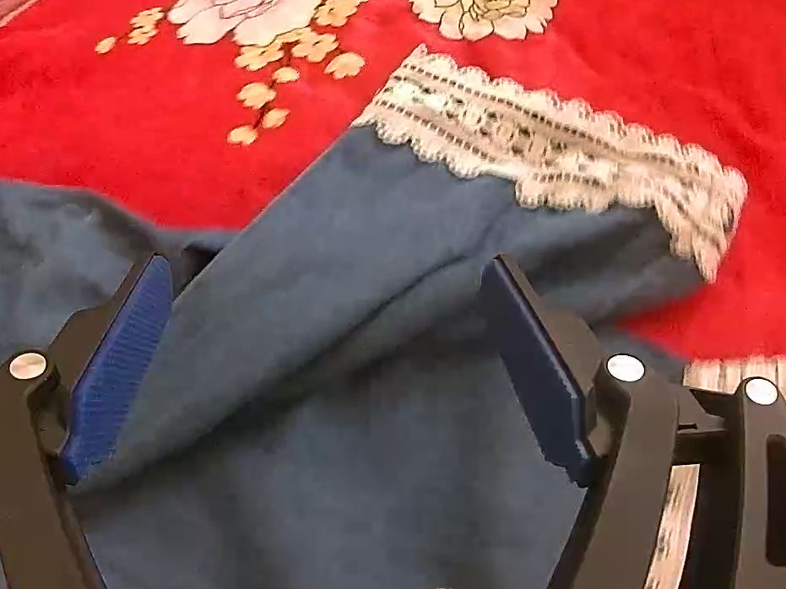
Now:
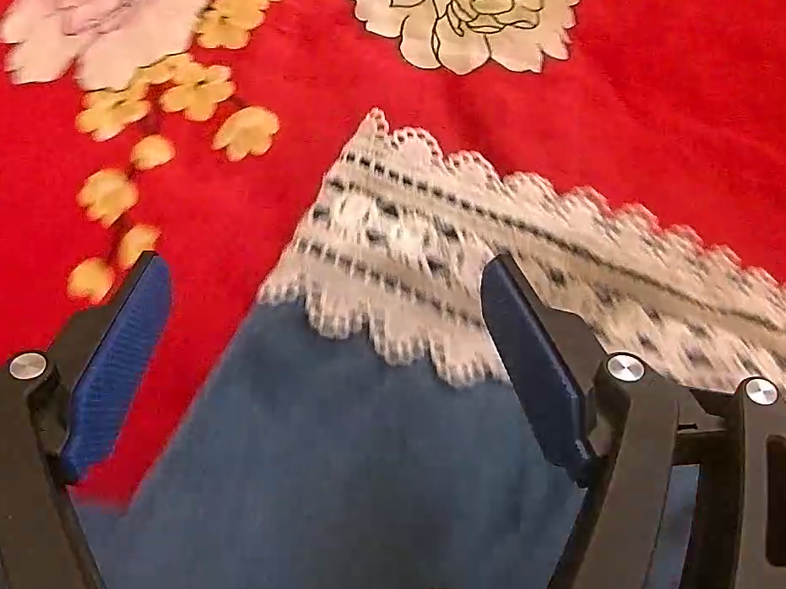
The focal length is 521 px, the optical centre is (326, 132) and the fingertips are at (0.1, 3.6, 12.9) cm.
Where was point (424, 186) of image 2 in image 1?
[445, 80]
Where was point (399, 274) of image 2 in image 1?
[431, 117]
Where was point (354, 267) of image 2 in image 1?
[406, 113]
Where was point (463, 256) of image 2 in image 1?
[465, 112]
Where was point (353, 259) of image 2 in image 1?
[404, 110]
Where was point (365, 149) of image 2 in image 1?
[413, 61]
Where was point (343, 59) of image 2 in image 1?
[404, 32]
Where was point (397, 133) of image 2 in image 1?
[432, 55]
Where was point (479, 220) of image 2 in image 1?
[478, 97]
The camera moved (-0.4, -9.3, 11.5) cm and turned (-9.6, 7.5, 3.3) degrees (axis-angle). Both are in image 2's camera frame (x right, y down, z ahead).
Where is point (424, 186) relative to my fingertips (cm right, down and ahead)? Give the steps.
In image 1: (445, 80)
Lens distortion: small
Without the rotation = (445, 80) rotated by (9.6, -7.5, -3.3) degrees = (372, -14)
Shift in y = -14 - 186 = -200 px
Pixels from centre = -14 - 132 = -146 px
Depth = (focal length · move down - pixels from centre · move ahead) / shift = (521 · (-9.3) - (-146) · 11.5) / (-200) = (-4845.3 - (-1679)) / (-200) = -3166.3 / (-200) = 15.8 cm
Right of the camera = (x - centre x) · depth / focal length = (424 - 326) · 15.8 / 521 = 3.0 cm
Down from the camera = (y - centre y) · depth / focal length = (186 - 132) · 15.8 / 521 = 1.6 cm
From the fingertips = (right, down, depth) - fingertips = (3.0, 1.6, 15.8) - (0.1, 3.6, 12.9) = (2.9, -2.0, 2.9) cm
Between the fingers? no
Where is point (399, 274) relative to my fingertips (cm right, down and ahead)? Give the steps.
In image 1: (431, 117)
Lens distortion: small
Without the rotation = (431, 117) rotated by (9.6, -7.5, -3.3) degrees = (359, 25)
Shift in y = 25 - 274 = -249 px
Pixels from centre = 25 - 132 = -107 px
Depth = (focal length · move down - pixels from centre · move ahead) / shift = (521 · (-9.3) - (-107) · 11.5) / (-249) = (-4845.3 - (-1230.5)) / (-249) = -3614.8 / (-249) = 14.5 cm
Right of the camera ≈ 2.1 cm
Down from the camera ≈ 4.1 cm
From the fingertips = (right, down, depth) - fingertips = (2.1, 4.1, 14.5) - (0.1, 3.6, 12.9) = (2.0, 0.5, 1.6) cm
Between the fingers? maybe
